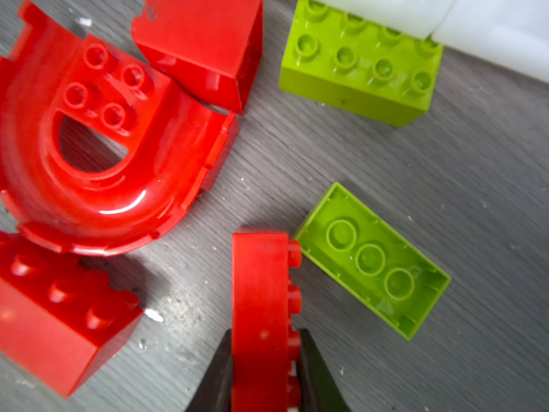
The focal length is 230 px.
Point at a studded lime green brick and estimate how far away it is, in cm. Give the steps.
Position in the image: (354, 65)
Edge pixels: (287, 42), (433, 88)
Size in the image = √((433 - 287)² + (88 - 42)²) = 153 px
Actual size ≈ 6.0 cm
Distance from the camera = focal length · actual size / size in the image = 230 · 6.0 / 153 = 9.0 cm
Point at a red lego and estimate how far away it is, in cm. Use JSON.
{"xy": [44, 308], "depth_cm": 7.9}
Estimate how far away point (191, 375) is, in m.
0.110
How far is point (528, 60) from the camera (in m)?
0.085
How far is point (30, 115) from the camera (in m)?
0.098
